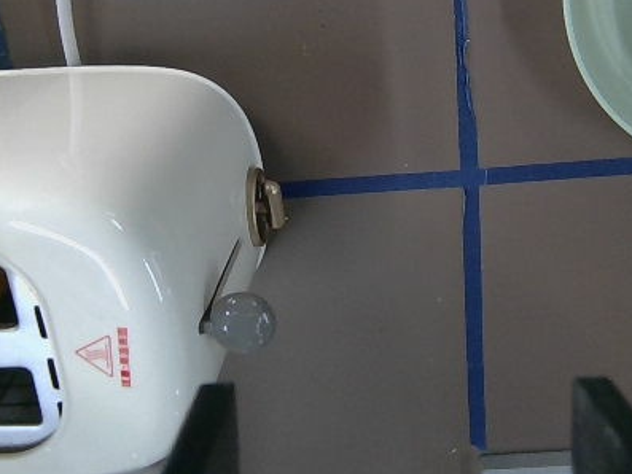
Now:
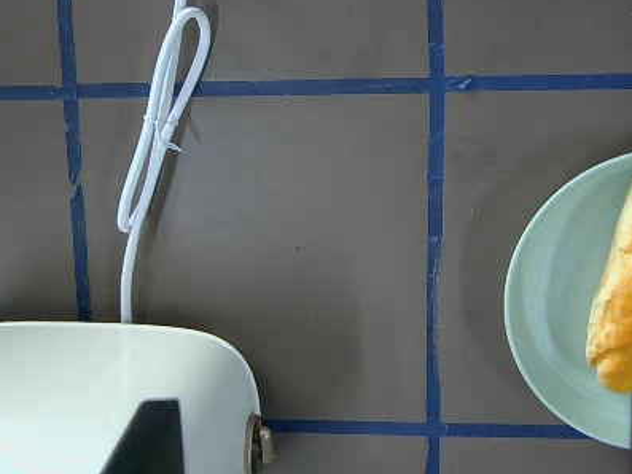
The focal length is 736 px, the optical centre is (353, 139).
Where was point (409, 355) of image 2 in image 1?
[434, 84]
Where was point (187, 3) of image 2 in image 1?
out of view
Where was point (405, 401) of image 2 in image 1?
[432, 145]
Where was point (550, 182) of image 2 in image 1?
out of view
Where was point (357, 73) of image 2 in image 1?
out of view
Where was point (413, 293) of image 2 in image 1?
out of view
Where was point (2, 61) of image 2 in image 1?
out of view
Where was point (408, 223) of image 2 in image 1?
out of view
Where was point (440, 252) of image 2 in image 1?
out of view
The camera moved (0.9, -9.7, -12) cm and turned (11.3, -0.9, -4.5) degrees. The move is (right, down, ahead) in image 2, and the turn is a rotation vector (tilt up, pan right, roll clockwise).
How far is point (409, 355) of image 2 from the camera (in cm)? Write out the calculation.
Match in image 1: (434, 84)
Lens distortion: small
Without the rotation = (434, 84) rotated by (-11.3, 0.9, 4.5) degrees = (445, 237)
Shift in y = 237 − 355 = -118 px
Pixels from centre = 237 − 139 = 98 px
Depth = (focal length × move down − pixels from centre × move ahead) ÷ shift = (736 × (-9.7) − 98 × (-12)) ÷ (-118) = (-7139.2 − (-1176)) ÷ (-118) = -5963.2 ÷ (-118) = 50.5 cm
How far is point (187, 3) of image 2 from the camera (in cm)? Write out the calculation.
Match in image 1: out of view, so can't triangulate
Depth ≈ 47.8 cm
